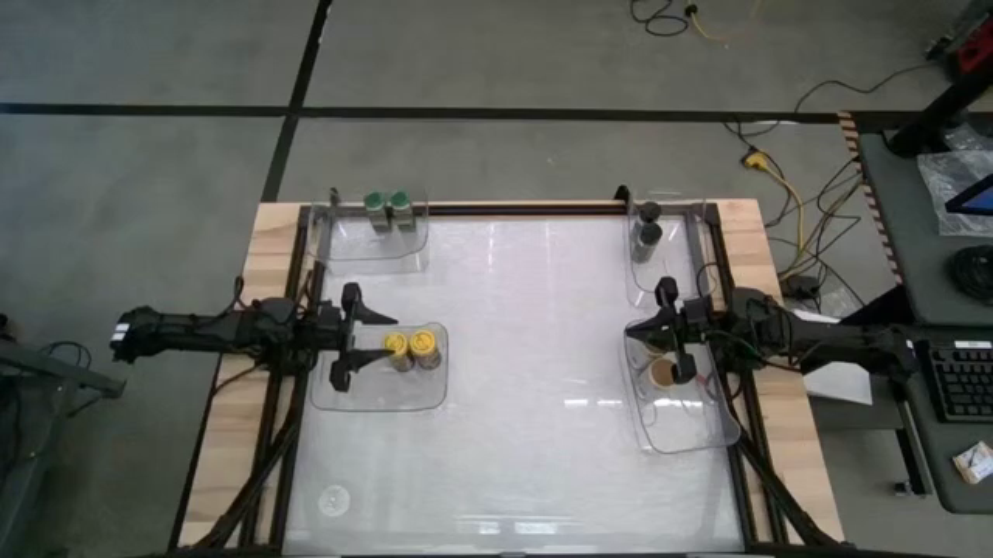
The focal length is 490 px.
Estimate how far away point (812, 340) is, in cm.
83.7
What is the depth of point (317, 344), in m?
0.85
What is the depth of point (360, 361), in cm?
87.2
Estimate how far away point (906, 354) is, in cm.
85.0
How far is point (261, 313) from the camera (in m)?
0.78
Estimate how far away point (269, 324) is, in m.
0.77
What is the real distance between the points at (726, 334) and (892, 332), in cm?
26.6
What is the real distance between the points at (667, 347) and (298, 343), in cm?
63.8
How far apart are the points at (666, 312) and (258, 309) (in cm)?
68.8
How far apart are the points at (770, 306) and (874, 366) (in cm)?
28.4
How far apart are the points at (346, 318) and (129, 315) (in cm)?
40.9
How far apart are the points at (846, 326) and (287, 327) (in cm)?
93.1
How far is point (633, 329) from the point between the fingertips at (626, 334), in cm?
1.6
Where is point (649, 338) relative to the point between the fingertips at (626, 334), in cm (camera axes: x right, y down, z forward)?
3.6, 0.6, -1.8
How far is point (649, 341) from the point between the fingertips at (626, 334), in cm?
4.4
